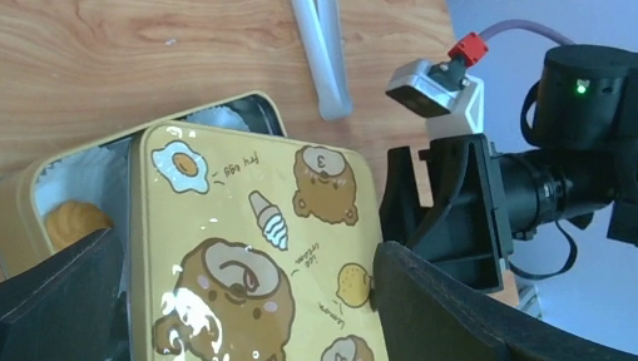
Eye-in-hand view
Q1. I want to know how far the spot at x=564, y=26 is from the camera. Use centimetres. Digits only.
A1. 78.3

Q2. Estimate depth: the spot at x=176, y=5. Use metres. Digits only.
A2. 0.380

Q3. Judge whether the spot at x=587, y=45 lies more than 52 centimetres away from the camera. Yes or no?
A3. No.

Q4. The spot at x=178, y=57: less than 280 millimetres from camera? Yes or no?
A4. No.

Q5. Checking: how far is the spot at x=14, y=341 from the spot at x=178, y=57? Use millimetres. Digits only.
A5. 319

